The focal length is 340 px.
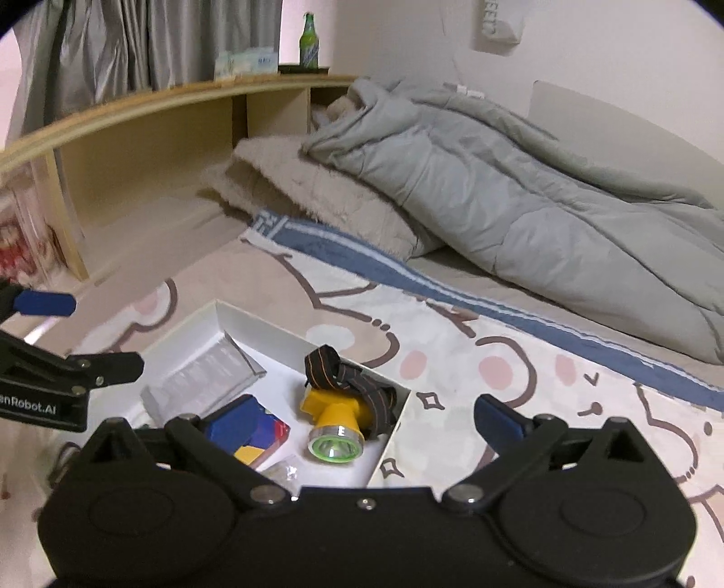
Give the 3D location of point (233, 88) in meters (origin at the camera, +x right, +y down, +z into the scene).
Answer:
(-0.291, -0.489, 0.563)

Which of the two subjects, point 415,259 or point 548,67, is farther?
point 548,67

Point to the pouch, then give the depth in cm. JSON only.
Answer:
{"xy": [204, 376], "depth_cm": 33.4}

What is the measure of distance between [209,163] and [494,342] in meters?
0.916

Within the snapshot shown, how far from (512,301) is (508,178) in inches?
10.06

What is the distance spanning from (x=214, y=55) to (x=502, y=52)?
2.840 ft

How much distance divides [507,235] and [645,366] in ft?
1.088

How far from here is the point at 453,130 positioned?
63.6cm

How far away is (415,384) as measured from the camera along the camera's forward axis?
0.388m

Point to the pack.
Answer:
(258, 439)

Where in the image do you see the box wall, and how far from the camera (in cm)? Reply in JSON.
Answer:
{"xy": [272, 330], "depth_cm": 37.9}

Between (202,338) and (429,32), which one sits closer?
(202,338)

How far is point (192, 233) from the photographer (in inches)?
24.01

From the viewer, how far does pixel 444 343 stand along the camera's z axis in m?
0.429

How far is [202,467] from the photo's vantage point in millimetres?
62

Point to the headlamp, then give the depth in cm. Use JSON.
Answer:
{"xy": [337, 421], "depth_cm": 28.8}

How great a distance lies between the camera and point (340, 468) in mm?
298

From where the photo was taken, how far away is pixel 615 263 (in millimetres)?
490

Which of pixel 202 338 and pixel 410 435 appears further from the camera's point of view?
pixel 202 338

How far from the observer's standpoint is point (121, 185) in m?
0.623

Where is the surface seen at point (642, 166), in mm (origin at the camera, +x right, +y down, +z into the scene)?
(815, -445, 684)
